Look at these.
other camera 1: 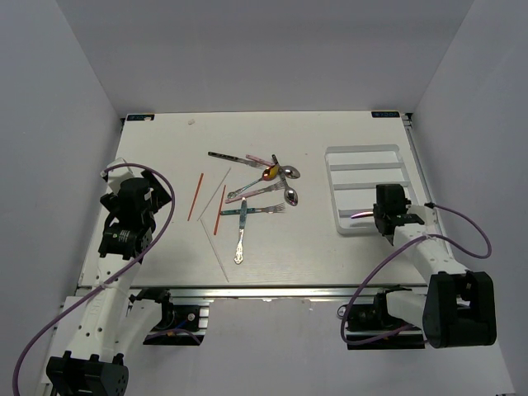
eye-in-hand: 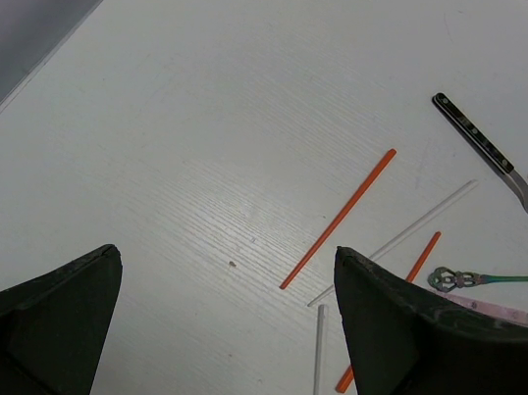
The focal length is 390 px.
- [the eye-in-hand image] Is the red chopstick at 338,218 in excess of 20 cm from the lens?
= yes
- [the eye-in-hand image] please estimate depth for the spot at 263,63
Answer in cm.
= 40.8
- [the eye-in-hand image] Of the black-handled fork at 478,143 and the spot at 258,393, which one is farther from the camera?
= black-handled fork at 478,143
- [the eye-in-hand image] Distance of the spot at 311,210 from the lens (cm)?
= 38.0
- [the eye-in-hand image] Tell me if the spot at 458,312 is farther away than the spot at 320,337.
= no
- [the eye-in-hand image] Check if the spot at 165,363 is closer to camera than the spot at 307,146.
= yes
